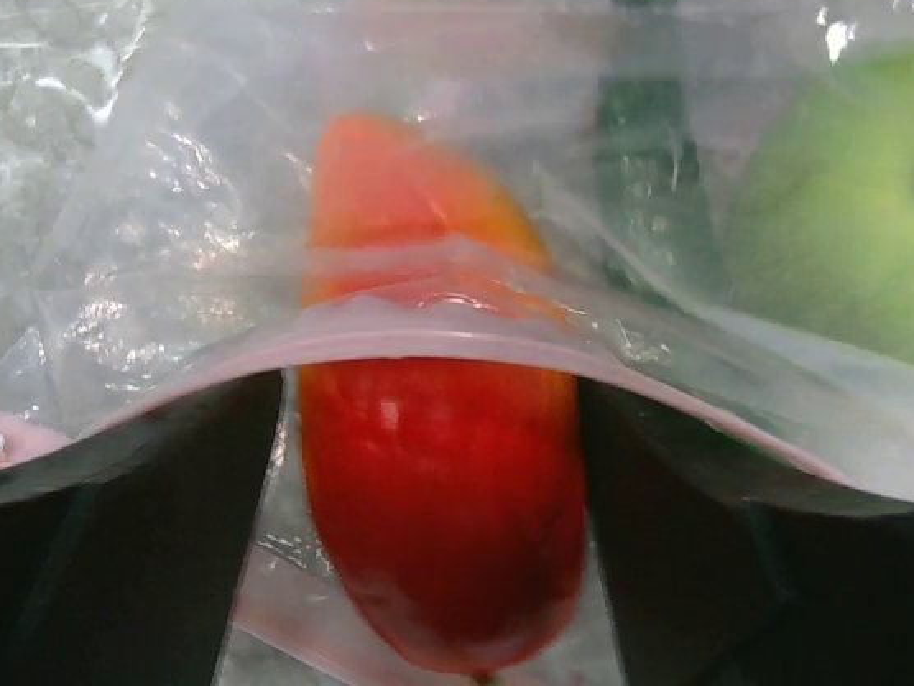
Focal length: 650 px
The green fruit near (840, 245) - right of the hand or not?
yes

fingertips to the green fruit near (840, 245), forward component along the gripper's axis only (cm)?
around 3.0 cm

